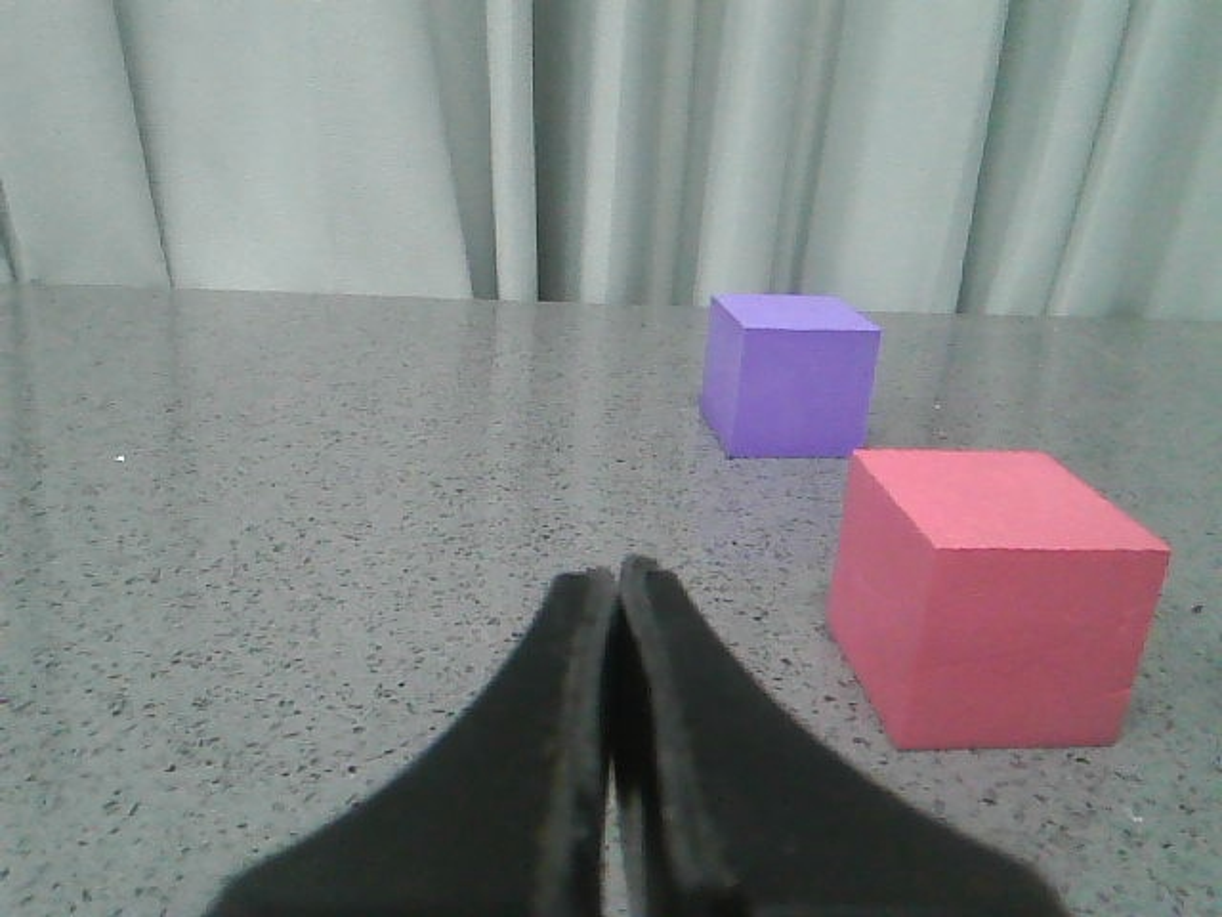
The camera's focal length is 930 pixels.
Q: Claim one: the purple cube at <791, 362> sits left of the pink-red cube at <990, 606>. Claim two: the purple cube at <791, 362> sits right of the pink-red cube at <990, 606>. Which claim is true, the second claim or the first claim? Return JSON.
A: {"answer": "the first claim"}
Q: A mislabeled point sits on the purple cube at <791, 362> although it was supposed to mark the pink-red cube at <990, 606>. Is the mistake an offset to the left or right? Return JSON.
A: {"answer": "left"}
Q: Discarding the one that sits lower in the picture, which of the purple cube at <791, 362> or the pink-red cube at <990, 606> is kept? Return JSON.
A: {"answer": "the purple cube"}
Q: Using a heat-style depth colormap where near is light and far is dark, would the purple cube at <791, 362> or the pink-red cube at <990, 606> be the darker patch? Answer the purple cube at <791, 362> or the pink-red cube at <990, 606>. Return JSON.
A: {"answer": "the purple cube"}
